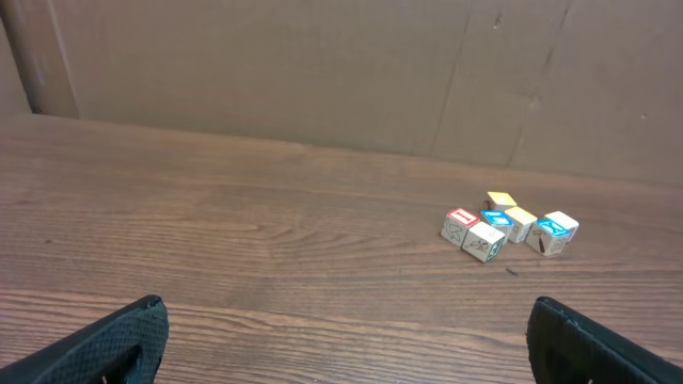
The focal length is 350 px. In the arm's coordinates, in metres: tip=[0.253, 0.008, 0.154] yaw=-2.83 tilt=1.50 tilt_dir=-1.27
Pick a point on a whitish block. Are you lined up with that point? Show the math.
Whitish block: pixel (485, 239)
Spot straight below the gripper: below the image
Offset right in the image ~ 0.171 m
Offset up in the image ~ 0.234 m
Image right, in the arm's axes = (cos(yaw), sin(yaw)) = (cos(-2.83), sin(-2.83)) = (-0.952, -0.307)
Image up, in the arm's axes = (-sin(yaw), cos(yaw)) = (0.307, -0.952)
Move = offset right * image right + offset up * image up = 0.171 * (-0.952, -0.307) + 0.234 * (0.307, -0.952) = (-0.091, -0.275) m
Target = tip + move = (0.253, 0.008) + (-0.091, -0.275) = (0.162, -0.267) m
Distance to move = sqrt((-0.091)**2 + (-0.275)**2) = 0.290 m
Lined up (within 0.02 m)? 0.290 >= 0.02, so no
